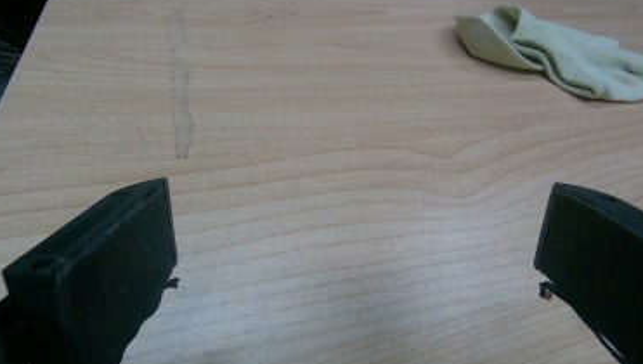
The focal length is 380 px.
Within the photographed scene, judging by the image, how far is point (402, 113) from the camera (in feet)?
0.675

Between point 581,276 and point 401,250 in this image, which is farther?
point 401,250

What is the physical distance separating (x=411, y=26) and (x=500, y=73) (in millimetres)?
77

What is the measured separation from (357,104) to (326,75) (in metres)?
0.033

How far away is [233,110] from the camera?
0.193 meters

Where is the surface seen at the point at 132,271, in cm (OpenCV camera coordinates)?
(-3.6, 1.7, 7.1)

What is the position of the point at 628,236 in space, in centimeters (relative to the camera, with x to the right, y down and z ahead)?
(5.5, 1.0, 6.7)

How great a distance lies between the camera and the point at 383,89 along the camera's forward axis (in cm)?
22.0

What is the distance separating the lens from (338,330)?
120 millimetres

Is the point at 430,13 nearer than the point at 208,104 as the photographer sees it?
No

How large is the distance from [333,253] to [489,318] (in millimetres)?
58

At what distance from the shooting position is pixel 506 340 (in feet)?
0.406

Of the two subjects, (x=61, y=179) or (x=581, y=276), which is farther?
(x=61, y=179)

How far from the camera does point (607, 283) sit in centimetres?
7.2

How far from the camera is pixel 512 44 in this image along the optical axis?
0.821ft

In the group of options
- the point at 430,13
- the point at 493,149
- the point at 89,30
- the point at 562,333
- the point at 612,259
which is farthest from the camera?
the point at 430,13

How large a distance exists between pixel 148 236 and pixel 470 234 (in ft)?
0.404

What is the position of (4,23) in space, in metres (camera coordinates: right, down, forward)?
(-0.931, -0.466, 1.095)

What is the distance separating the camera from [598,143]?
0.206 meters

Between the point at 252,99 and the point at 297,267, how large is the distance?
0.339 feet

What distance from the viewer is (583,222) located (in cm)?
7.7

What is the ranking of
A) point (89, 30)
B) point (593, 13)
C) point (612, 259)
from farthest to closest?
point (593, 13)
point (89, 30)
point (612, 259)
